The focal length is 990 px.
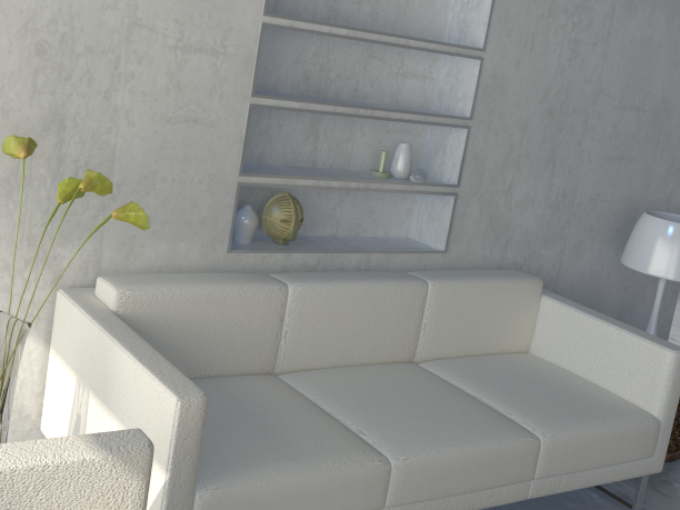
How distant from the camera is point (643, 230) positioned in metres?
3.83

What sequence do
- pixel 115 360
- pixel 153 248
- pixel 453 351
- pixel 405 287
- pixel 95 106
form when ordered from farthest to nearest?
1. pixel 453 351
2. pixel 405 287
3. pixel 153 248
4. pixel 95 106
5. pixel 115 360

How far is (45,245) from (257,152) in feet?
2.79

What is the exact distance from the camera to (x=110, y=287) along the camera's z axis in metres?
2.73

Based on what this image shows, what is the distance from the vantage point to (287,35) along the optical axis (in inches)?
129

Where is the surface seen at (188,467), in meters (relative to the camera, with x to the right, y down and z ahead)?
(-0.34, 0.48, 2.26)

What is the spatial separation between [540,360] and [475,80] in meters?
1.05

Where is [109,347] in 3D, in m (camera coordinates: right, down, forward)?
(-0.58, 0.23, 2.51)

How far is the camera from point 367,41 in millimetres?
3212

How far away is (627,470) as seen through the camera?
10.7 ft

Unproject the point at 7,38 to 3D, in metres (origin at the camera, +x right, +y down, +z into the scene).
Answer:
(-0.88, -0.57, 2.57)

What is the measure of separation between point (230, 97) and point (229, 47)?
153 millimetres

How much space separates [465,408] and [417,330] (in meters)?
0.42

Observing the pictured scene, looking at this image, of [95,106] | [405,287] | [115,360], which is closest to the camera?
[115,360]

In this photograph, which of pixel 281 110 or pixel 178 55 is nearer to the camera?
pixel 178 55

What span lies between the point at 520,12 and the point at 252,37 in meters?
1.12

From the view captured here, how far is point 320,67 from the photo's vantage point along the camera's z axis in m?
3.40

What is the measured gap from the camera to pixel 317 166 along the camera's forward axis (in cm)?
351

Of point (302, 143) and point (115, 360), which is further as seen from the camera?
point (302, 143)

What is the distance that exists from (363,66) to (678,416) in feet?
5.99

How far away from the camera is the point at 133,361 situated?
239 cm

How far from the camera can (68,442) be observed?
191cm

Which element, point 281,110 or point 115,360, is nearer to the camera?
point 115,360
